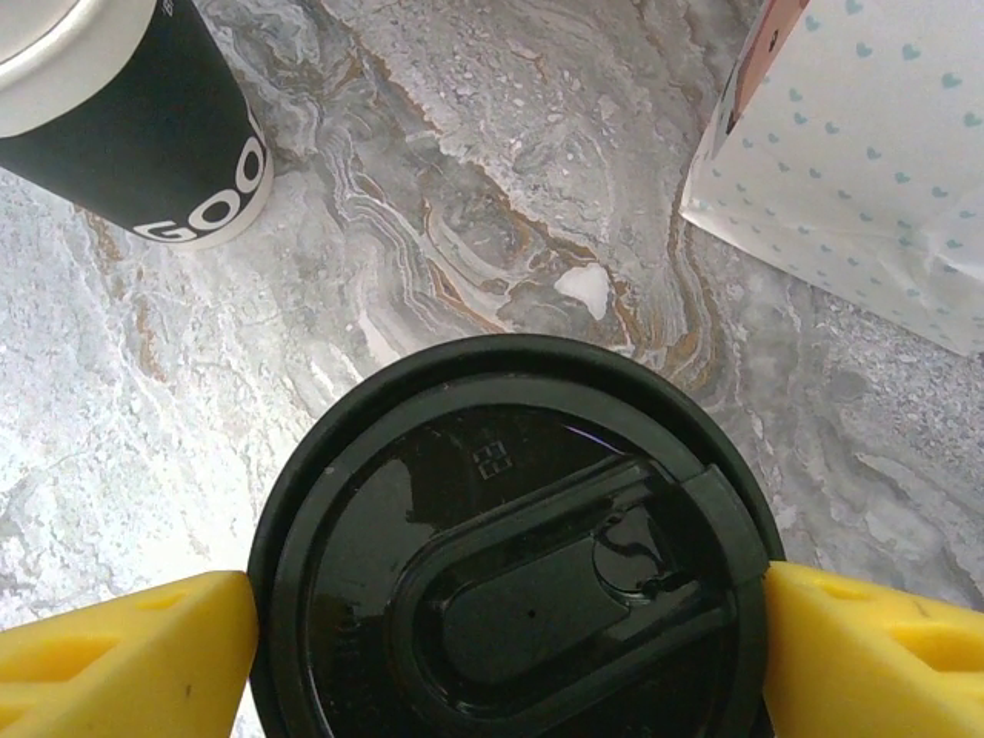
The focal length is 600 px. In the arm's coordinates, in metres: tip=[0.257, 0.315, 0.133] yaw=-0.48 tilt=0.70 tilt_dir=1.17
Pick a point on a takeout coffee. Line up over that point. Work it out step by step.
Takeout coffee: pixel (508, 538)
Where the gripper would land: (500, 596)
Offset right in the image ≈ 0.001 m
Offset up in the image ≈ 0.009 m
Image right, in the arm's axes = (cos(yaw), sin(yaw)) = (cos(-0.48), sin(-0.48)) = (0.887, -0.462)
Image up, in the arm's axes = (-sin(yaw), cos(yaw)) = (0.462, 0.887)
Move = offset right × image right + offset up × image up = 0.001 × (0.887, -0.462) + 0.009 × (0.462, 0.887) = (0.005, 0.008) m
Target = tip + move = (0.257, 0.315) + (0.005, 0.008) = (0.262, 0.323) m
Length of the move = √(0.005² + 0.008²) = 0.009 m
Lined up before moving (within 0.02 m)? 0.009 < 0.02, so yes
